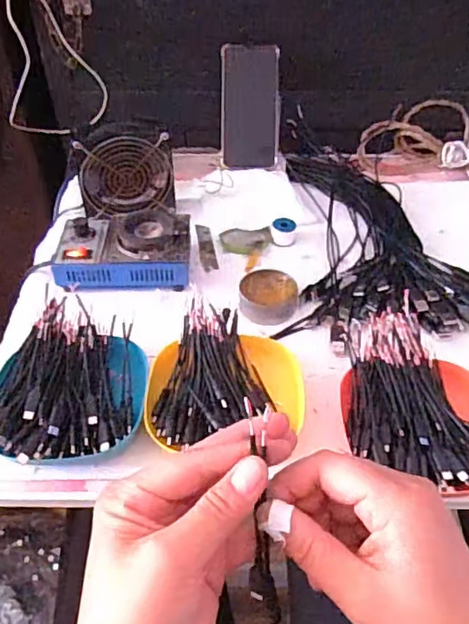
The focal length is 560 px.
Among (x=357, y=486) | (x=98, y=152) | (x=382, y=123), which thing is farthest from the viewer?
(x=382, y=123)

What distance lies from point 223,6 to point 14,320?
51.1 centimetres

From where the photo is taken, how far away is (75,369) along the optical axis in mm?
512

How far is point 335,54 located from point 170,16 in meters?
0.24

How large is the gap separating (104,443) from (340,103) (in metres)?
0.61

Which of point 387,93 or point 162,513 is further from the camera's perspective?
point 387,93

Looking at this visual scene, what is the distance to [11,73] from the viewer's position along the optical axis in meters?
0.81

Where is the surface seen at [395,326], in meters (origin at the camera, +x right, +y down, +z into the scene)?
(0.153, 0.014, 0.528)

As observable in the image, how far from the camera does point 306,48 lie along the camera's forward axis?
0.80 meters

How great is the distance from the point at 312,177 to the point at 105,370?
0.43 m

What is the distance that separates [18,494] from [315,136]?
638 mm

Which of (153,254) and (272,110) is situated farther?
(272,110)

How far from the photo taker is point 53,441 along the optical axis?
0.45m

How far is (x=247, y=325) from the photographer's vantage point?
23.22 inches

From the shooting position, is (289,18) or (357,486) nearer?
(357,486)

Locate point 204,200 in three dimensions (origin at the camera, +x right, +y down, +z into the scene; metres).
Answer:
(-0.041, -0.151, 0.765)

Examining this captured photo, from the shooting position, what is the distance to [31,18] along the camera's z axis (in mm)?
749

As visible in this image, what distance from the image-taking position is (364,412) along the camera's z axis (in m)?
0.47

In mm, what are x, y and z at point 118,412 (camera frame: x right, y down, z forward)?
(-103, 89, 493)

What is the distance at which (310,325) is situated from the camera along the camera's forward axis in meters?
0.59

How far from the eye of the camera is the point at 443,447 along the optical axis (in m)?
0.45

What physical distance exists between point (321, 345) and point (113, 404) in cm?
21.8

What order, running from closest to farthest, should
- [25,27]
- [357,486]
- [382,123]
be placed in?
1. [357,486]
2. [25,27]
3. [382,123]
